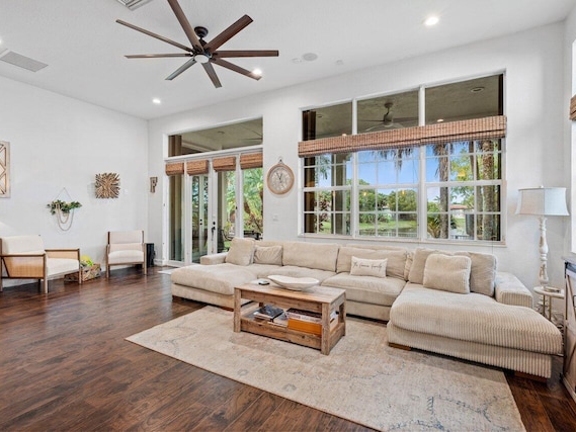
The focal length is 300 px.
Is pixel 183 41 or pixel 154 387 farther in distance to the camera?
pixel 183 41

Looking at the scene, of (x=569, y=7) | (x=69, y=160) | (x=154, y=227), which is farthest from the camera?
(x=154, y=227)

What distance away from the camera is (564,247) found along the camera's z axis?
3406 mm

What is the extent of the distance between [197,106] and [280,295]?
4.99 metres

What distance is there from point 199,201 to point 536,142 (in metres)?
5.71

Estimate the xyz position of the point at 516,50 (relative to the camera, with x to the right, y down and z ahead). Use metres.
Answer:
(2.78, -2.02, 3.75)

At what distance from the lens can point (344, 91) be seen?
485 centimetres

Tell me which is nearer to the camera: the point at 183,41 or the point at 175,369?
the point at 175,369

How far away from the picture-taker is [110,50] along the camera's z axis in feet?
13.3

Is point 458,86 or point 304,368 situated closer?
point 304,368

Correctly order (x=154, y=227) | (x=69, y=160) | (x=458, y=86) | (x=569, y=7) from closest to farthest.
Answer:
(x=569, y=7) → (x=458, y=86) → (x=69, y=160) → (x=154, y=227)

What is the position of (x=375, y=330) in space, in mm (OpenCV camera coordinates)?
(909, 1198, 3193)

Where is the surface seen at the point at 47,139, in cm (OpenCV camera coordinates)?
(-434, -138, 535)

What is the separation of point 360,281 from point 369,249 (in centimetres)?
77

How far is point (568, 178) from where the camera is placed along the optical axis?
3.36 meters

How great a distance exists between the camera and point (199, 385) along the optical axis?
2.15 metres

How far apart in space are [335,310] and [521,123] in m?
3.19

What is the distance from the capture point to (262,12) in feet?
10.9

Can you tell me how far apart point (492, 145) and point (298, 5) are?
115 inches

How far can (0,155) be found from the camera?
4.76m

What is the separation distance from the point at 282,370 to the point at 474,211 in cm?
326

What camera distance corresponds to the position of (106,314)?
3.61 m

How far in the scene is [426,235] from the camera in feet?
14.1
